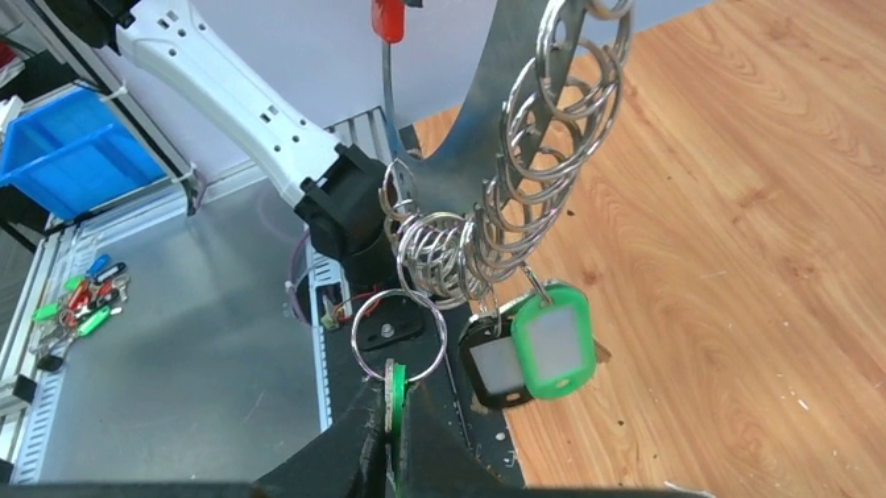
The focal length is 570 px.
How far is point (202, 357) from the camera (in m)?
0.63
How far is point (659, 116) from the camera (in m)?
0.62
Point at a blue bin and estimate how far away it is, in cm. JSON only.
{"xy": [74, 161], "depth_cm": 82.9}
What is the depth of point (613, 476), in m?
0.42
